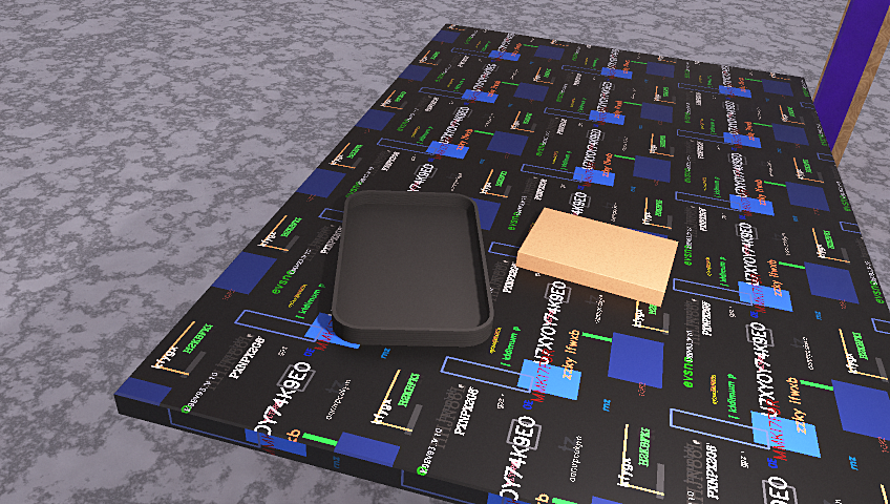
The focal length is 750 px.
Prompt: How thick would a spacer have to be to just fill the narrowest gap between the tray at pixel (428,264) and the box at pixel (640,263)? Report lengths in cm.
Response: about 4 centimetres

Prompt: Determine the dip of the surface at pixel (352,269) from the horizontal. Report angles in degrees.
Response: about 0 degrees

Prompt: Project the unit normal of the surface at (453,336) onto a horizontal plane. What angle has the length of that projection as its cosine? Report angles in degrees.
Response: about 2 degrees

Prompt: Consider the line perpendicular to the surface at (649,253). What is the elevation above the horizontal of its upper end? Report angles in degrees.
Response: about 90 degrees

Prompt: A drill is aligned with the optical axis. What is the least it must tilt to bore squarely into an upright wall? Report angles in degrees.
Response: about 34 degrees

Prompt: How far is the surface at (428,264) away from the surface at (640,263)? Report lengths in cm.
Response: about 25 centimetres

